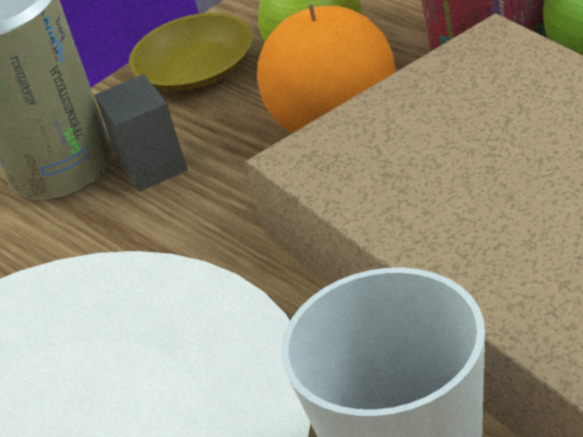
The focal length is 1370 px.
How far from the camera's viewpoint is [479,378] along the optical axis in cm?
52.8

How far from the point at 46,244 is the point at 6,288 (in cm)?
5.5

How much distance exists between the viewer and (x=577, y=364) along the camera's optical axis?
558 millimetres

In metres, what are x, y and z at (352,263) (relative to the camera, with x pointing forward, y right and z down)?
(0.660, 0.029, 0.022)

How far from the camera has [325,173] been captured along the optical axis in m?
0.69

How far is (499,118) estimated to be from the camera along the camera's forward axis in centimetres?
69.4

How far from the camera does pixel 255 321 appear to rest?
2.203 ft

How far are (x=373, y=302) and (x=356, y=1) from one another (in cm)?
31.3

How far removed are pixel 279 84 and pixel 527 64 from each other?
136 millimetres

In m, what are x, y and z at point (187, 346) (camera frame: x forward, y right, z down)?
(0.680, -0.051, 0.064)

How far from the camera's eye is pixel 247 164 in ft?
2.33

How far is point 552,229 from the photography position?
62.3 cm

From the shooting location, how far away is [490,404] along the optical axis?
0.61m
